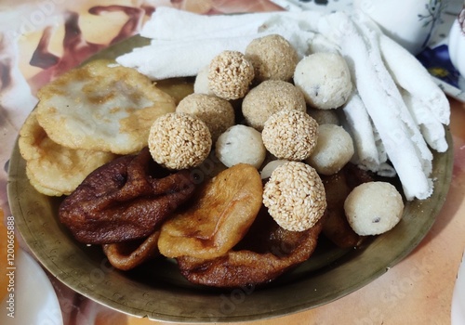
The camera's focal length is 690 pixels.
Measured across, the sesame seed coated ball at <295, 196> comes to 41 millimetres.
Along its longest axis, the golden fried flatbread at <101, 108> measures 95 millimetres.
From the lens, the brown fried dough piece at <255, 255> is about 409 millimetres away.
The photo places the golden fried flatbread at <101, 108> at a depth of 482 millimetres.
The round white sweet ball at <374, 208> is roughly 36 millimetres across.
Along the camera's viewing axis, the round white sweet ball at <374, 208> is 432 millimetres out.
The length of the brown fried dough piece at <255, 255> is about 86 millimetres.
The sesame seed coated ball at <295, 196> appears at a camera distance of 404 millimetres.
